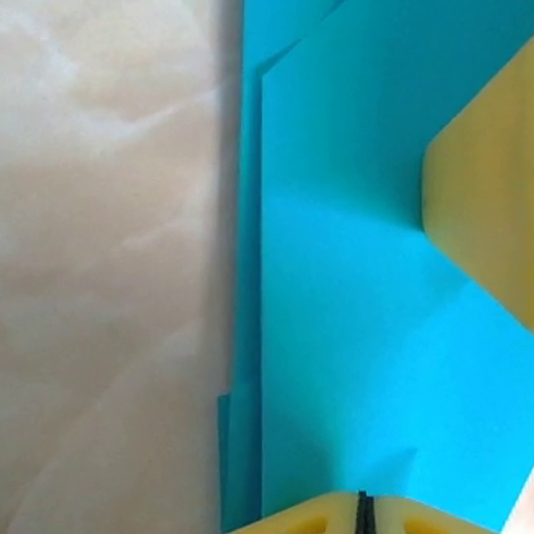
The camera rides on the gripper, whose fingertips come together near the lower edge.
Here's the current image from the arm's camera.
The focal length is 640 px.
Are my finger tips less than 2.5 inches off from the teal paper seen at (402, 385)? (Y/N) Y
